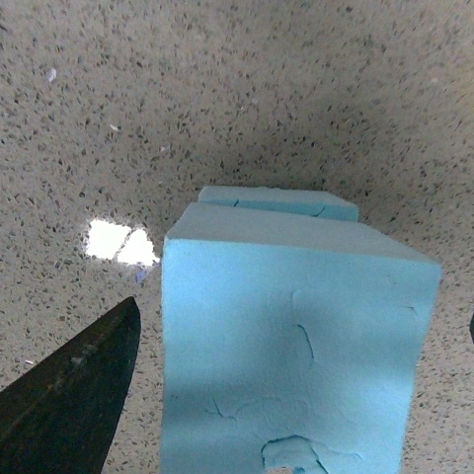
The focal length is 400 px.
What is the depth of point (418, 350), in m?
0.089
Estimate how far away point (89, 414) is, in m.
0.076
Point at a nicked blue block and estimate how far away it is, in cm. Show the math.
Location: (296, 315)
Edges: (163, 338), (422, 340)
Apparent size = sqrt((422 - 163)**2 + (340 - 338)**2) = 259 px
Real size ~ 5.8 cm
Distance from the camera = focal length * real size / apparent size = 400 * 5.8 / 259 = 9.0 cm
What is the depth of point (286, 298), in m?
0.084
